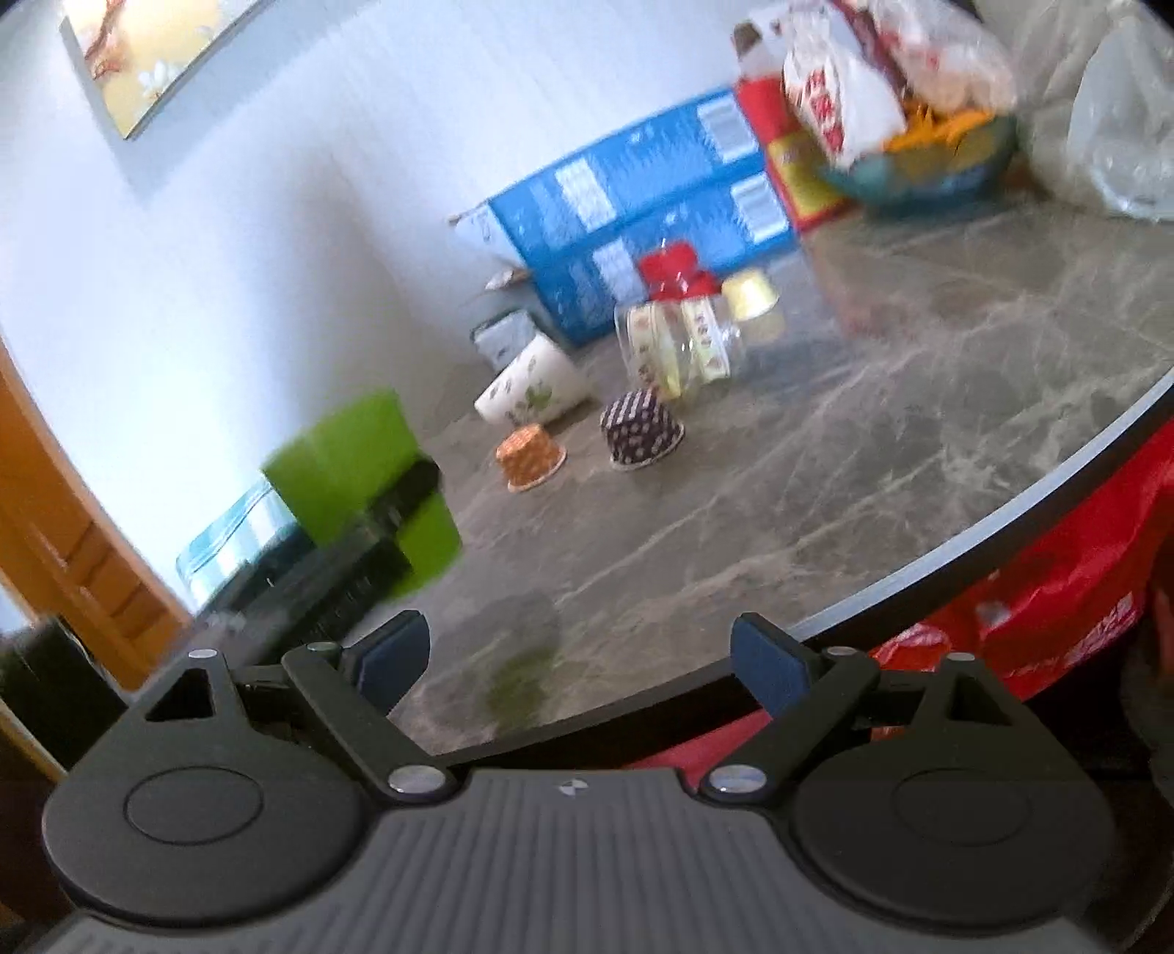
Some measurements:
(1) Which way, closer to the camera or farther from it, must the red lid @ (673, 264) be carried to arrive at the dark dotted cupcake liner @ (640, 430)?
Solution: closer
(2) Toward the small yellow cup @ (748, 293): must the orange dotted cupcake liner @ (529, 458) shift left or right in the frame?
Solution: right
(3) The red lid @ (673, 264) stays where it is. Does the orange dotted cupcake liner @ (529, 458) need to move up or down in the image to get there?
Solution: up
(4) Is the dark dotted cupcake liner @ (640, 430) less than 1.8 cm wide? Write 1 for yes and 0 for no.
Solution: 0
